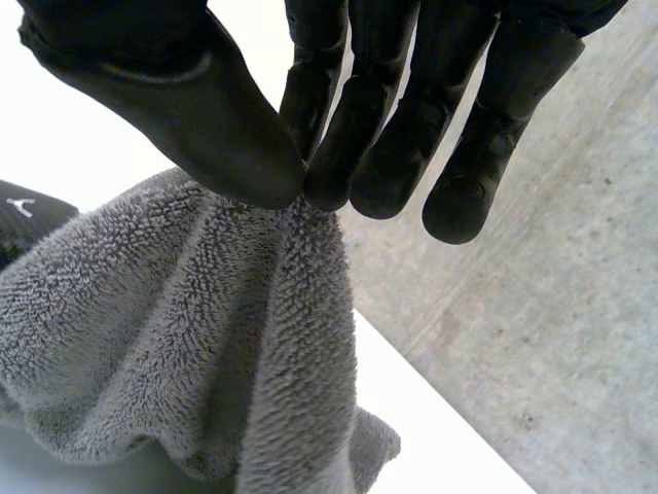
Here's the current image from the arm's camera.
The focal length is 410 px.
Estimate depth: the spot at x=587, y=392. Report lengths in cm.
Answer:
57.7 centimetres
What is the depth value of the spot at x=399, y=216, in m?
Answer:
0.781 metres
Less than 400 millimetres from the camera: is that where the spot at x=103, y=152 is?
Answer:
no
